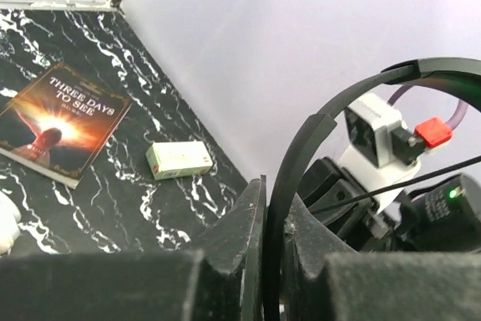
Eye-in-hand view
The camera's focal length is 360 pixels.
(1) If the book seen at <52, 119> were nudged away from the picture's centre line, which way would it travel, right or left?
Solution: left
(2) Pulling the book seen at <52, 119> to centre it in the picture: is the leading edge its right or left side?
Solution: right
